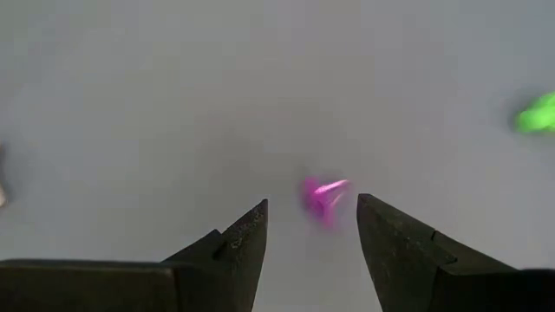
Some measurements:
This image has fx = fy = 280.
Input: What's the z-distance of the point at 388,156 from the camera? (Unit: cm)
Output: approximately 13.6 cm
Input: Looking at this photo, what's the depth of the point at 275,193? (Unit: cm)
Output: approximately 12.2 cm
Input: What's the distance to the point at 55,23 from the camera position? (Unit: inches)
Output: approximately 4.2 in
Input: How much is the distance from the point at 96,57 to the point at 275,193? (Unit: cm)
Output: approximately 9.0 cm
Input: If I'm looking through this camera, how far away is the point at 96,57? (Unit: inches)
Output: approximately 4.3 in
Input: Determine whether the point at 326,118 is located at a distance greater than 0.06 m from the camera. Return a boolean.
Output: true
